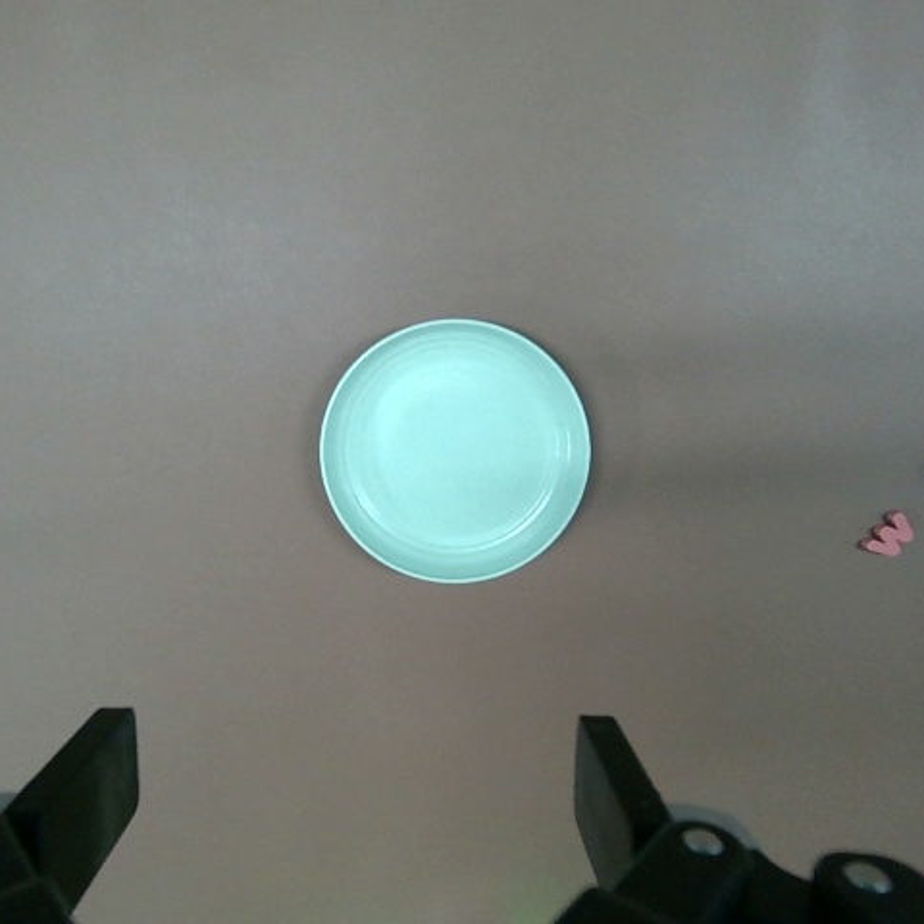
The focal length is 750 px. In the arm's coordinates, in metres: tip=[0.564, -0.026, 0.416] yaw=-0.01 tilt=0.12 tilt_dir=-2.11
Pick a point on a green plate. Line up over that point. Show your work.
Green plate: pixel (457, 437)
Where the gripper would land: (423, 449)
Error right in the image ≈ 0.026 m
Error up in the image ≈ 0.008 m
Image right, in the arm's axes = (cos(yaw), sin(yaw)) = (cos(-0.01), sin(-0.01)) = (1.000, -0.010)
Image up, in the arm's axes = (-sin(yaw), cos(yaw)) = (0.010, 1.000)
Move = error right × image right + error up × image up = 0.026 × (1.000, -0.010) + 0.008 × (0.010, 1.000) = (0.026, 0.008) m
New position = tip + move = (0.564, -0.026) + (0.026, 0.008) = (0.590, -0.018) m
Length of the move = √(0.026² + 0.008²) = 0.027 m
Lined up before the move (within 0.02 m)? 0.027 ≥ 0.02, so no
